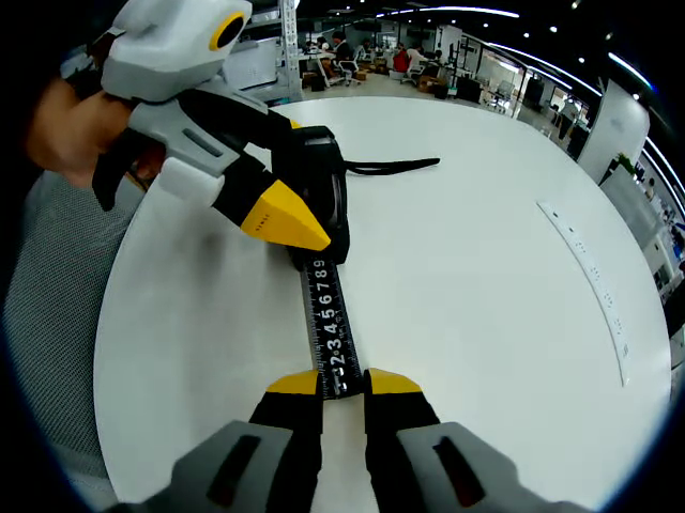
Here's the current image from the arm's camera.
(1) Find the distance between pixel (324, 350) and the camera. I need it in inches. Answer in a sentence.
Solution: Pixel (324, 350) sits about 4.6 inches away.
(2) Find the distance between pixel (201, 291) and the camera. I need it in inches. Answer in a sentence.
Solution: Pixel (201, 291) sits about 6.1 inches away.
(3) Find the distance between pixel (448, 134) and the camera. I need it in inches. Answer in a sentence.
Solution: Pixel (448, 134) sits about 12.7 inches away.
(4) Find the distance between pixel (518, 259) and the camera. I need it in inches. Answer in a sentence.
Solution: Pixel (518, 259) sits about 6.7 inches away.
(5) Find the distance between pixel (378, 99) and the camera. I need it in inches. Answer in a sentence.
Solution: Pixel (378, 99) sits about 17.0 inches away.
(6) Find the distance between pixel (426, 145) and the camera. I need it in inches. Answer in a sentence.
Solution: Pixel (426, 145) sits about 11.2 inches away.
